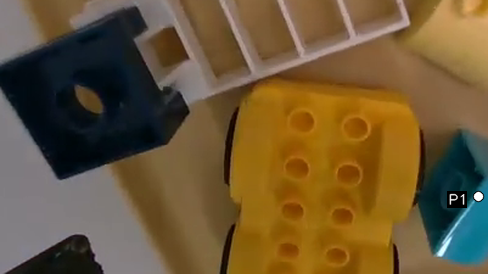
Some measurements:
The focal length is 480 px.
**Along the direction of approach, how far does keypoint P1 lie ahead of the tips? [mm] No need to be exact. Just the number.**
47

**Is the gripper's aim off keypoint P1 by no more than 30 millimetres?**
no

